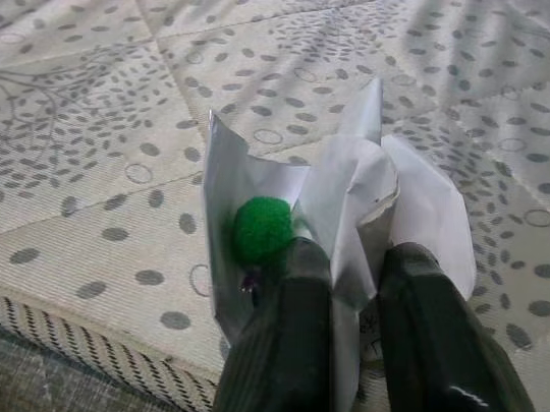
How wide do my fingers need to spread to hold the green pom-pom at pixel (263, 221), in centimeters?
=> 1.5 centimeters
